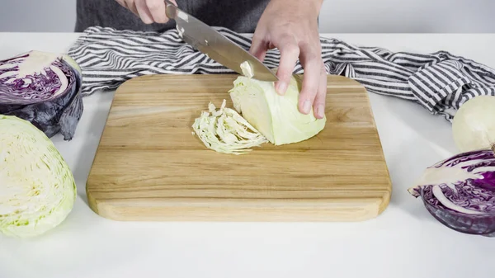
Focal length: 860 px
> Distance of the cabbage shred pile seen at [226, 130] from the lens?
Approximately 122.7 centimetres.
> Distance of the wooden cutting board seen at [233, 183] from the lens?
Approximately 114.6 centimetres.
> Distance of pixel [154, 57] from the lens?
Approximately 141.8 centimetres.
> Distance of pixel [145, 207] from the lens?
Approximately 111.2 centimetres.
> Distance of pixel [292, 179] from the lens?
Approximately 115.3 centimetres.
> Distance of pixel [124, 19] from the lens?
Approximately 151.4 centimetres.
